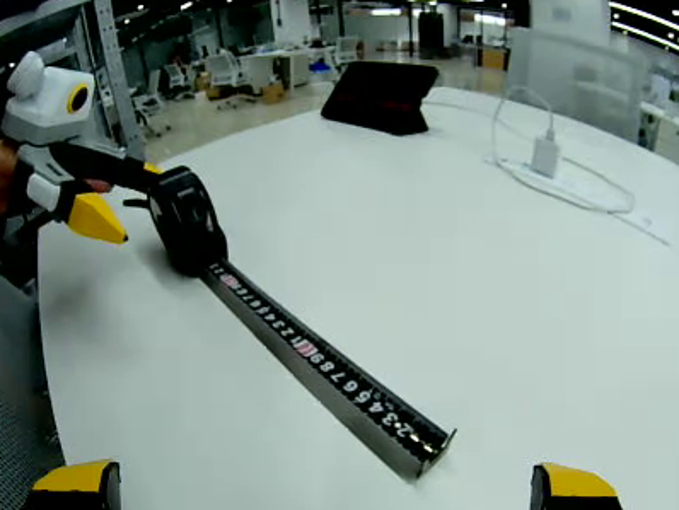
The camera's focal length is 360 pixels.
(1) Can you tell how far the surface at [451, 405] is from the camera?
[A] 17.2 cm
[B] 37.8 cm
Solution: A
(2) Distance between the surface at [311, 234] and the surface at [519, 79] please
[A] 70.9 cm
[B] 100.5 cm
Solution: B
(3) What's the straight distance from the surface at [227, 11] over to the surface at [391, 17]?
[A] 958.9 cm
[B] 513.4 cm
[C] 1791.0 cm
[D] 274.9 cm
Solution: D
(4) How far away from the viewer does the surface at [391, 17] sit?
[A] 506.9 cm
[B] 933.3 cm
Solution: A
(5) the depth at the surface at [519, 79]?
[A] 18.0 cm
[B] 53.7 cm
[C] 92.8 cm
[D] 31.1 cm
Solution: C
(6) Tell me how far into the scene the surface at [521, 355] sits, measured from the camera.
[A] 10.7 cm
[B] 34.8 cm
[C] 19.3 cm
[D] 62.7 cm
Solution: C
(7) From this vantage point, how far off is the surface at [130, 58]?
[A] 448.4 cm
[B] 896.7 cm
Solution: A
